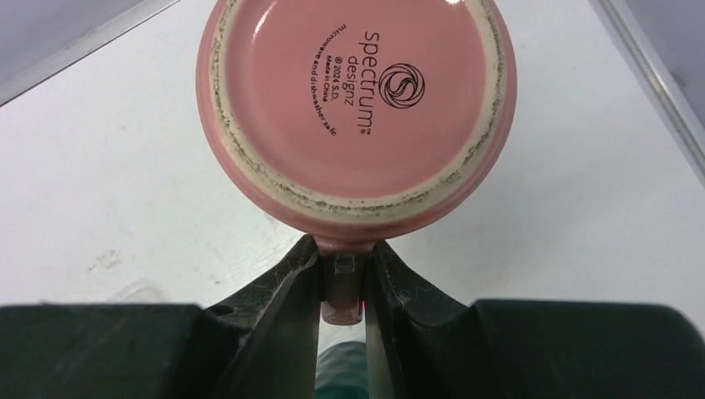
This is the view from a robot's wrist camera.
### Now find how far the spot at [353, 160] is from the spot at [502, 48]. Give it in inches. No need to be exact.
approximately 2 in

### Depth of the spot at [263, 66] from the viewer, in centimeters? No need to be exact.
approximately 10 cm

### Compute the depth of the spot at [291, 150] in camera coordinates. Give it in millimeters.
approximately 96 mm

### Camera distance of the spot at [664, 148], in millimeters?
approximately 292 mm

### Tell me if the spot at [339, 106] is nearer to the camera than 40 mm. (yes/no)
no

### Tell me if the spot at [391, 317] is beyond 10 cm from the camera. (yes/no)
no

